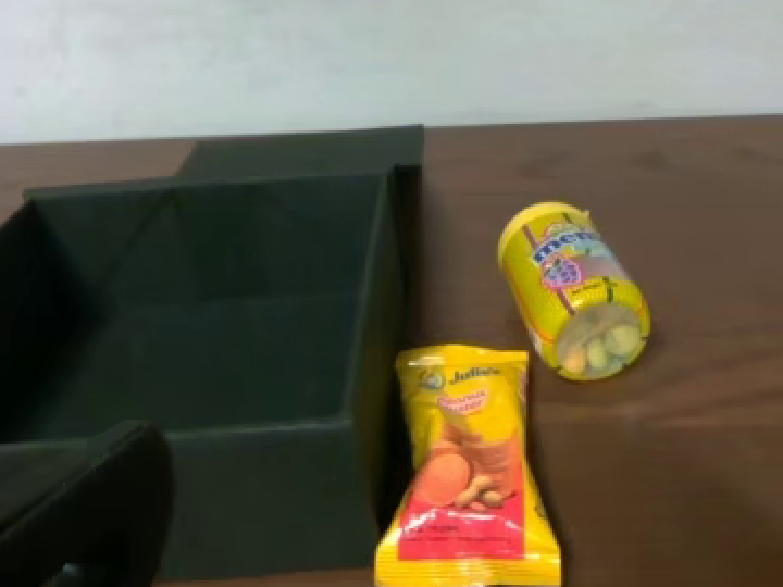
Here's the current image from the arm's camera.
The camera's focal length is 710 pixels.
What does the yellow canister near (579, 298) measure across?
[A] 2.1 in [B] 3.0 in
[A] 2.1 in
